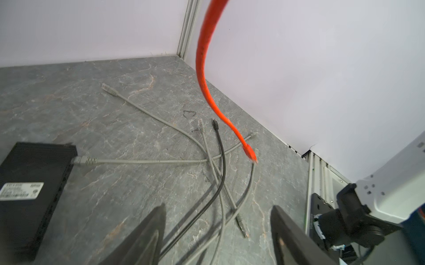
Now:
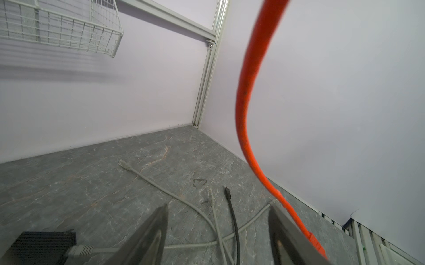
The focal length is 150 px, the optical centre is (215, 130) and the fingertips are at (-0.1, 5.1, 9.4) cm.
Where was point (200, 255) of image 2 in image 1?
[193, 168]
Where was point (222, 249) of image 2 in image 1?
[211, 164]
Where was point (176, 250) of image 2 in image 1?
[173, 164]
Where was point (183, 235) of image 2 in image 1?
[178, 153]
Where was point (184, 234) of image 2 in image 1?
[179, 153]
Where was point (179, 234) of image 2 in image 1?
[174, 153]
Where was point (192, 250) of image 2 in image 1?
[186, 164]
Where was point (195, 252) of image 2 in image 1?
[189, 166]
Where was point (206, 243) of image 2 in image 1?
[198, 160]
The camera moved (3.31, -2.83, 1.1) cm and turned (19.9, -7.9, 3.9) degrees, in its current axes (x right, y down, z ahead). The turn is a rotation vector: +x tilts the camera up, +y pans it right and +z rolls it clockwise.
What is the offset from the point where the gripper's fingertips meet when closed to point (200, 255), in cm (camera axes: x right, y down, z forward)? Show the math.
Match in image 1: (193, 168)
Lens distortion: small, but non-square pixels can throw off triangulation
Depth by eye ≈ 28.3 cm
Right of the camera ≈ -2.8 cm
Down from the camera ≈ 22.2 cm
From the fingertips = (right, down, depth) − fingertips = (-2.8, 22.2, 28.3) − (-0.1, 5.1, 9.4) = (-2.7, 17.1, 18.9) cm
Would the fingertips close on that exact spot? no
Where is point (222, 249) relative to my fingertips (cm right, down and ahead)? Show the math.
Match in image 1: (211, 164)
Lens distortion: small, but non-square pixels can throw off triangulation
Depth by eye ≈ 29.8 cm
Right of the camera ≈ 1.4 cm
Down from the camera ≈ 22.2 cm
From the fingertips = (right, down, depth) − fingertips = (1.4, 22.2, 29.8) − (-0.1, 5.1, 9.4) = (1.5, 17.1, 20.4) cm
Would the fingertips close on that exact spot? no
